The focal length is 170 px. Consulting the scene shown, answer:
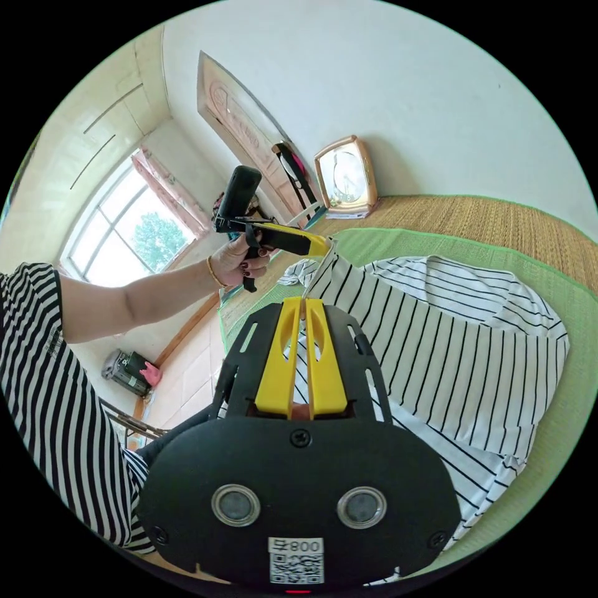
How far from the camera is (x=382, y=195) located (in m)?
0.724

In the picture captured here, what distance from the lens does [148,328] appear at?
2.596m

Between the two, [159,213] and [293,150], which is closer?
[293,150]

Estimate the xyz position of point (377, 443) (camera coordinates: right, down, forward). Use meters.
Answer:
(0.026, 0.044, 0.042)

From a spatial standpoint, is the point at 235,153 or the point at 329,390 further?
the point at 235,153

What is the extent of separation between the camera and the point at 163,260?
2.450m

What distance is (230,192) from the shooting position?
0.709 feet

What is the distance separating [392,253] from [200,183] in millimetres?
3125

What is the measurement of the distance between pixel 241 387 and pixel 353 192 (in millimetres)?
936

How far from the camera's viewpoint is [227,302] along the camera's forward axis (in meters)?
0.889

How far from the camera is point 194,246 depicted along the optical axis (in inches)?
100.85

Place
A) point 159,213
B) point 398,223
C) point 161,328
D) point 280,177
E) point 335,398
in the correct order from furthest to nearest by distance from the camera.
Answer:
point 161,328, point 159,213, point 280,177, point 398,223, point 335,398

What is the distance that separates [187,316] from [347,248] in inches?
130.78

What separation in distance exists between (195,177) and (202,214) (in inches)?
26.76

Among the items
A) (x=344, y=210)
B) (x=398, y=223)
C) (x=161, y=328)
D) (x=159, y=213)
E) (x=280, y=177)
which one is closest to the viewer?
(x=398, y=223)

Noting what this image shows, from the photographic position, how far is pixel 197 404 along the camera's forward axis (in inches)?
54.09

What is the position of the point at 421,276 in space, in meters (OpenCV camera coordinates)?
(0.277, -0.061, 0.332)

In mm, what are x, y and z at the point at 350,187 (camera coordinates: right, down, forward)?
(263, -575, 736)

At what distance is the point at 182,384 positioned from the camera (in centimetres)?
181.6

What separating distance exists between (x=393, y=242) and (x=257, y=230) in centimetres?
44.1

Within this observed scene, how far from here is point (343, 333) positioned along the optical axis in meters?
0.088

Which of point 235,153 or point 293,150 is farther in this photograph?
point 235,153

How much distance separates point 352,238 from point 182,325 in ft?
11.367
